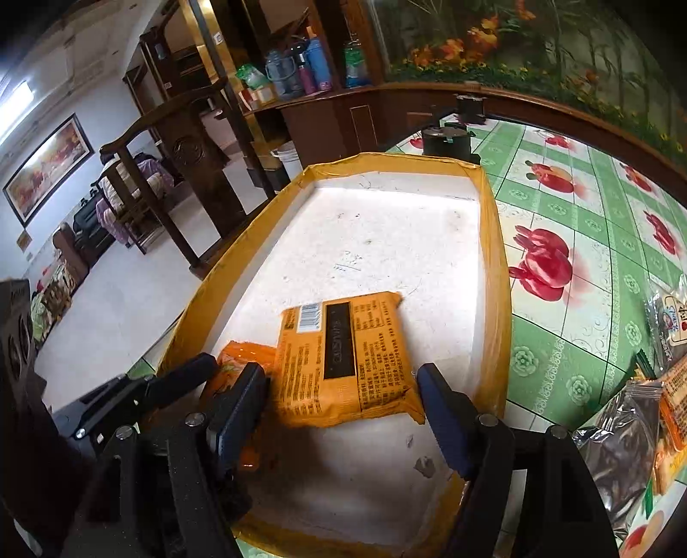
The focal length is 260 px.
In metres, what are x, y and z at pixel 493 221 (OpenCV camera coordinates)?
(0.106, -0.051, 0.153)

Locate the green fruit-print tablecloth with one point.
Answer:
(580, 344)

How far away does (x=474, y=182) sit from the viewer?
205 mm

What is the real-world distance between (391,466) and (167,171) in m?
3.67

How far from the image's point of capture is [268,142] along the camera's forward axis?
1.74 metres

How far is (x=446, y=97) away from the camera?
0.87 meters

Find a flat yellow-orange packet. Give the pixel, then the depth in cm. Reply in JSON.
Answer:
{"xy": [344, 352], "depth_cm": 12.9}

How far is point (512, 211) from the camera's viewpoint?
0.22 metres

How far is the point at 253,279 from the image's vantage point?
0.22 meters

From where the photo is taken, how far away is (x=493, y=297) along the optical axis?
0.13 metres

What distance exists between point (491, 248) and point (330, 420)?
141 millimetres

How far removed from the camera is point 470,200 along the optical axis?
22.2cm

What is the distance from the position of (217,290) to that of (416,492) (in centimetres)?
19.3

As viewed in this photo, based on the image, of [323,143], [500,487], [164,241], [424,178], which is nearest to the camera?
[500,487]

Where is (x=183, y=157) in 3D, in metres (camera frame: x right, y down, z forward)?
(-0.476, -0.425, 0.620)

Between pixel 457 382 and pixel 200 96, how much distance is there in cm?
94.4

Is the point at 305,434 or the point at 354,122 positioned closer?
the point at 305,434

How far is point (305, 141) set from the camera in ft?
4.64

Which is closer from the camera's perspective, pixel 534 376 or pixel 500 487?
pixel 500 487
